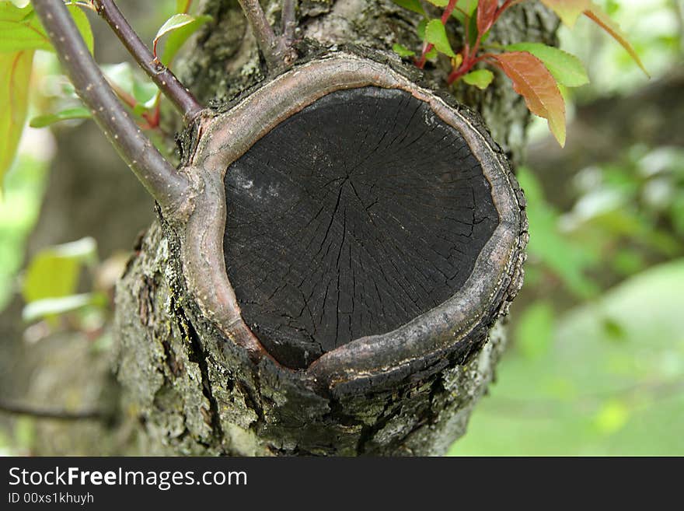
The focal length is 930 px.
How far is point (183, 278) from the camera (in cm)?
31.9
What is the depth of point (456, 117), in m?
0.334
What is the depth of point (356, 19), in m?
0.379
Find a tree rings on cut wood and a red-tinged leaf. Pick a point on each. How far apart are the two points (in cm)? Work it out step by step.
Tree rings on cut wood: pixel (353, 223), depth ≈ 32.9 cm
Red-tinged leaf: pixel (535, 89), depth ≈ 33.8 cm
Offset in the image plane ≈ 8.3 cm
Depth offset = 33.8 - 32.9 = 0.9 cm
Straight-line distance = sqrt(offset in the image plane^2 + depth offset^2) = sqrt(8.3^2 + 0.9^2) = 8.3 cm
